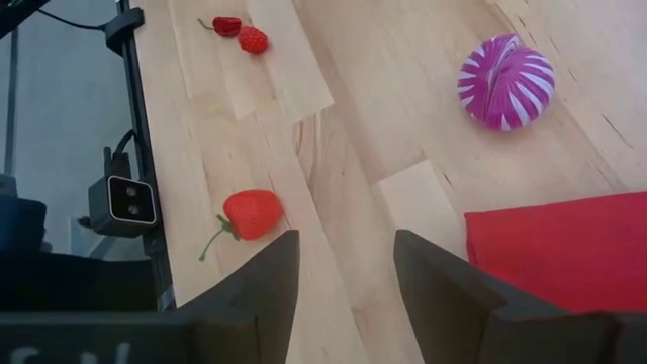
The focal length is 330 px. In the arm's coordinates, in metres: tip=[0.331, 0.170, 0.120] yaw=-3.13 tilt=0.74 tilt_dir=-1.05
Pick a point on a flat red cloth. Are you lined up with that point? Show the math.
Flat red cloth: pixel (566, 248)
Spot straight below the gripper: (414, 258)
Gap right in the image ~ 0.084 m
Gap up in the image ~ 0.003 m
Image right, in the arm's axes = (cos(yaw), sin(yaw)) = (cos(-3.13), sin(-3.13)) = (-1.000, -0.012)
Image up, in the arm's axes = (-sin(yaw), cos(yaw)) = (0.012, -1.000)
Move = gap right * image right + gap up * image up = 0.084 * (-1.000, -0.012) + 0.003 * (0.012, -1.000) = (-0.084, -0.004) m
New position = tip + move = (0.331, 0.170) + (-0.084, -0.004) = (0.247, 0.166) m
Length of the move = sqrt((-0.084)**2 + (-0.004)**2) = 0.084 m
Lined up (within 0.02 m)? 0.084 >= 0.02, so no
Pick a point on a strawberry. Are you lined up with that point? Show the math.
Strawberry: pixel (251, 214)
Spot straight below the gripper: (414, 258)
Gap right in the image ~ -0.113 m
Gap up in the image ~ 0.033 m
Image right, in the arm's axes = (cos(yaw), sin(yaw)) = (cos(-3.13), sin(-3.13)) = (-1.000, -0.012)
Image up, in the arm's axes = (-sin(yaw), cos(yaw)) = (0.012, -1.000)
Move = gap right * image right + gap up * image up = -0.113 * (-1.000, -0.012) + 0.033 * (0.012, -1.000) = (0.113, -0.032) m
New position = tip + move = (0.331, 0.170) + (0.113, -0.032) = (0.444, 0.138) m
Length of the move = sqrt(0.113**2 + (-0.032)**2) = 0.117 m
Lined up (within 0.02 m)? 0.117 >= 0.02, so no
